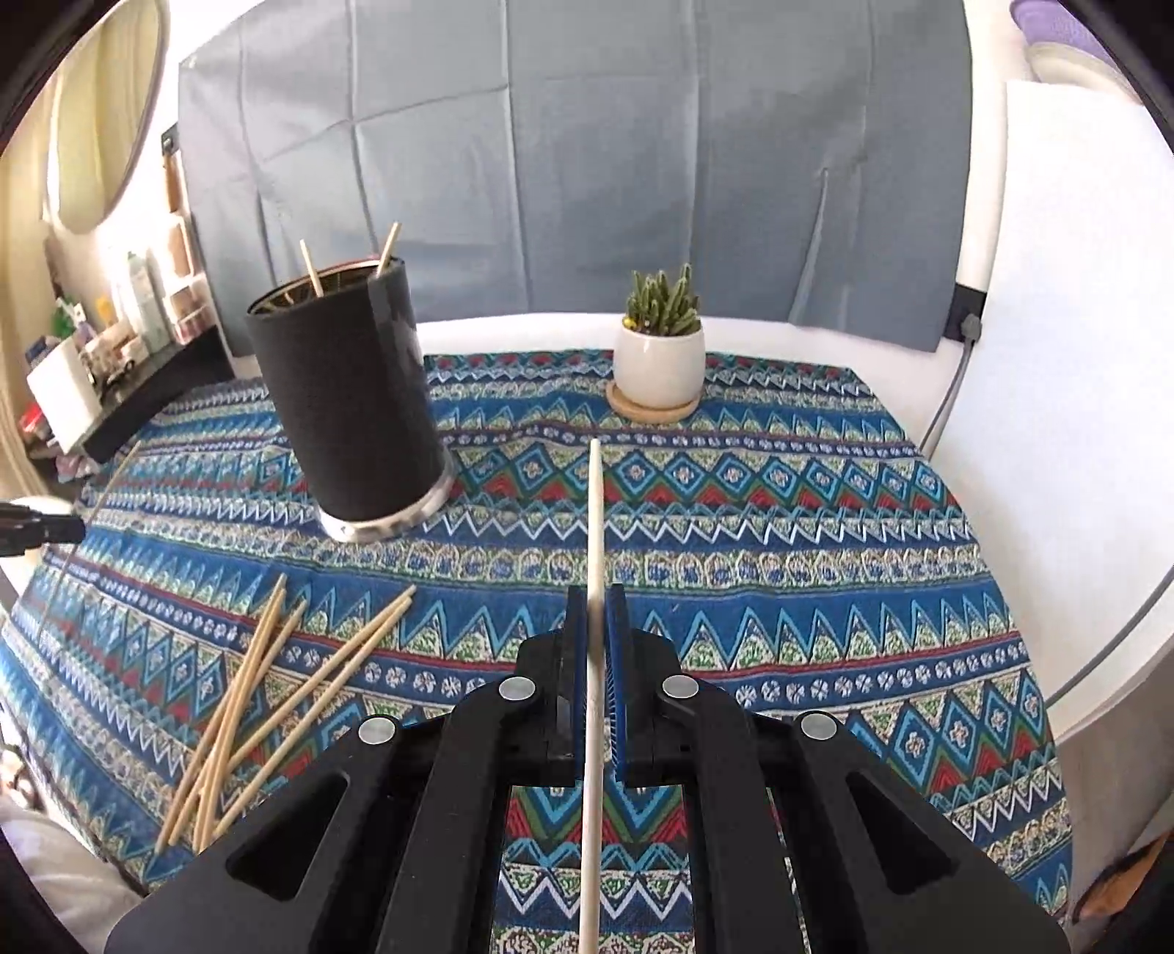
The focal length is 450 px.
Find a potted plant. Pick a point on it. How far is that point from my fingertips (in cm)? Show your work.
Where the fingertips would meet: pixel (589, 613), depth ≈ 12.9 cm
Potted plant: pixel (662, 339), depth ≈ 32.6 cm
Ahead = object depth - fingertip depth = 32.6 - 12.9 = 19.7 cm
Right of the fingertips ≈ 5.7 cm
Down from the fingertips ≈ -14.9 cm
Straight-line distance = sqrt(ahead^2 + right^2 + down^2) = sqrt(19.7^2 + 5.7^2 + (-14.9)^2) = 25.3 cm
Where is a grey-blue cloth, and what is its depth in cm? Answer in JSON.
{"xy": [548, 150], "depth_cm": 40.6}
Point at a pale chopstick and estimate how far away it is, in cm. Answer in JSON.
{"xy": [271, 766], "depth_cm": 15.6}
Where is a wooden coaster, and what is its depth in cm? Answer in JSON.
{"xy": [646, 415], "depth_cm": 36.9}
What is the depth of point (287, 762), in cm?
16.1
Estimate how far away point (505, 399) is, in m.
0.409
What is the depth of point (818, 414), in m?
0.381
